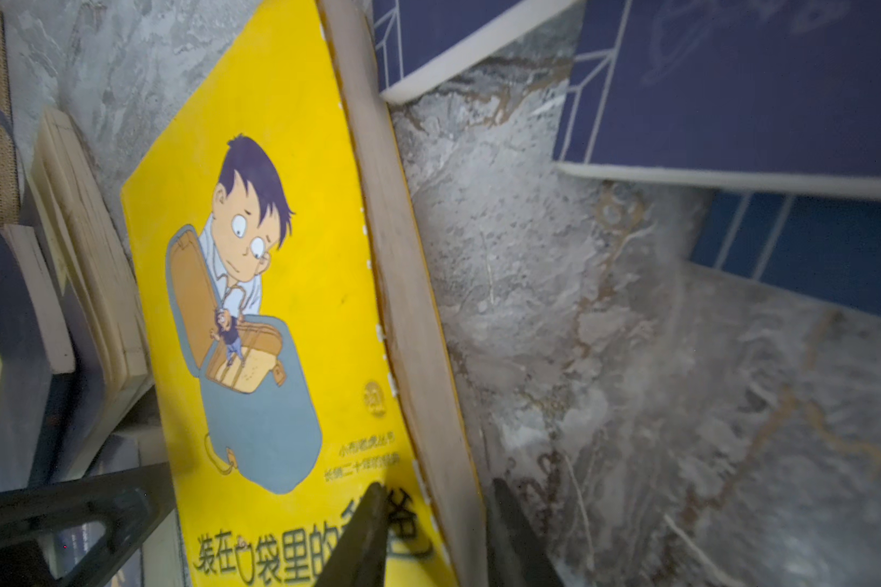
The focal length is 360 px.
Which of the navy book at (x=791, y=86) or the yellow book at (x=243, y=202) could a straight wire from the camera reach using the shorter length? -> The navy book
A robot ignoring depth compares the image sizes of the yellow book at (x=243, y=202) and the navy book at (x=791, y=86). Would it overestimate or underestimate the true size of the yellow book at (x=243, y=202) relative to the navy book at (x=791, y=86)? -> Underestimate
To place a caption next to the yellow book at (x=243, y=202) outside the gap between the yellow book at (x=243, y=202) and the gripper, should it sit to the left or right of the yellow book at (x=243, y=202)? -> Left
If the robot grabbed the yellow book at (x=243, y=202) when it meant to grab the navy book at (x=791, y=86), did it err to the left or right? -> Left
